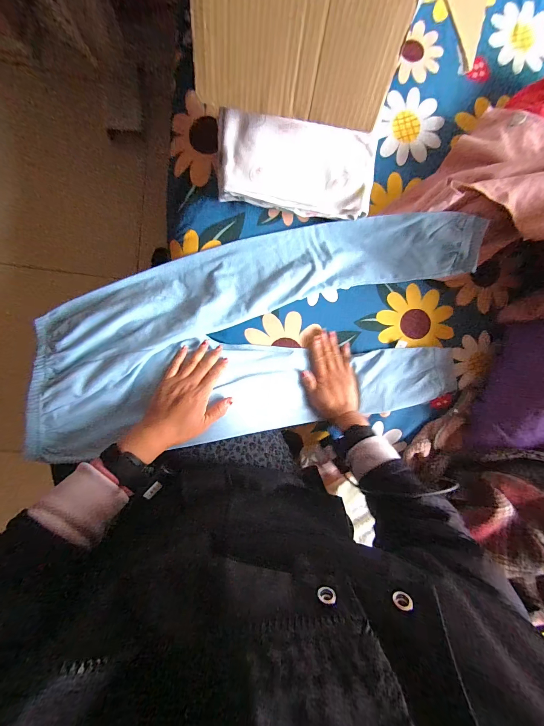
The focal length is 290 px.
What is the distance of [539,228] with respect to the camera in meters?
0.429

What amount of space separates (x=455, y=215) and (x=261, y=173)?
324mm

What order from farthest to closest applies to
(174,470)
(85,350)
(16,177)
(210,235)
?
(16,177)
(210,235)
(85,350)
(174,470)

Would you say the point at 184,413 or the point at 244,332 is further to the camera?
the point at 244,332

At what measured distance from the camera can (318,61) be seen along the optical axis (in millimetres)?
489

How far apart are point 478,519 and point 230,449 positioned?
425mm

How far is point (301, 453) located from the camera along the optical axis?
22.07 inches

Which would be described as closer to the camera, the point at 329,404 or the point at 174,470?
the point at 174,470

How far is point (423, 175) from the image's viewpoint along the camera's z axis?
0.530 metres

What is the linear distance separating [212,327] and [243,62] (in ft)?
1.501

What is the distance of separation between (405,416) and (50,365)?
2.012ft

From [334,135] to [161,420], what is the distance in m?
0.527

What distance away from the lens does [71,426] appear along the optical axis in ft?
1.421

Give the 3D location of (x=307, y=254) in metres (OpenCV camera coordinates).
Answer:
(0.066, -0.199, 0.523)

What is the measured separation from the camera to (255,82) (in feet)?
1.663

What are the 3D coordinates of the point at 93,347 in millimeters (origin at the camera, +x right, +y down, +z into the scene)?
(-281, -25, 451)

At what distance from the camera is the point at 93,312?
18.75 inches

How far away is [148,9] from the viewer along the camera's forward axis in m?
0.743

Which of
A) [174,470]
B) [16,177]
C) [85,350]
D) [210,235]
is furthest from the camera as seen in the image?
[16,177]

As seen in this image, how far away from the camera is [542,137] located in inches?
18.14

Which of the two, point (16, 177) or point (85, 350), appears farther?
point (16, 177)

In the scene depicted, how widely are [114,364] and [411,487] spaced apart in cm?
48.8

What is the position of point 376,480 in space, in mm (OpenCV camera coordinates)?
(165, 184, 450)
